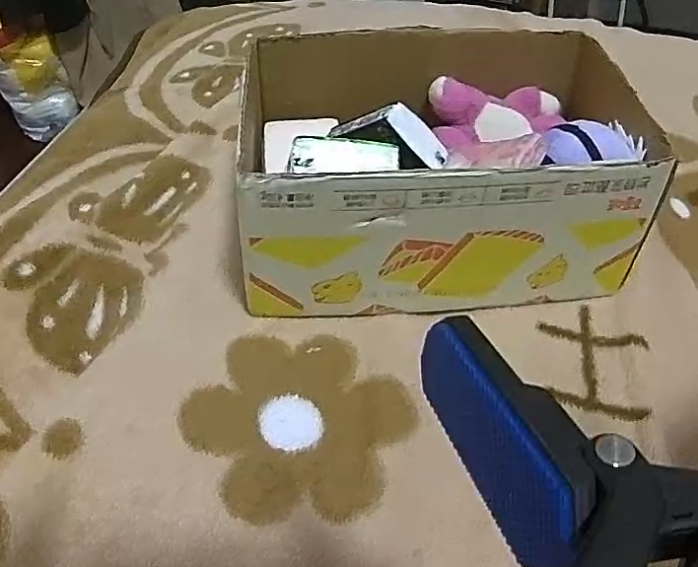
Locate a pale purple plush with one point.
column 603, row 139
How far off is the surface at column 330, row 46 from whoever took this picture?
38.0 centimetres
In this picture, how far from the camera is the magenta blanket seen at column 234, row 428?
I can't tell, because I don't see any magenta blanket.
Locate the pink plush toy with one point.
column 492, row 114
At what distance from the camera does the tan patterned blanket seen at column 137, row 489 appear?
27.3 centimetres
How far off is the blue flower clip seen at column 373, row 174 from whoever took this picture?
I can't see the blue flower clip here.
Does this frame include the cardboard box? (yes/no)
yes
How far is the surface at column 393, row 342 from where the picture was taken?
35.7 centimetres
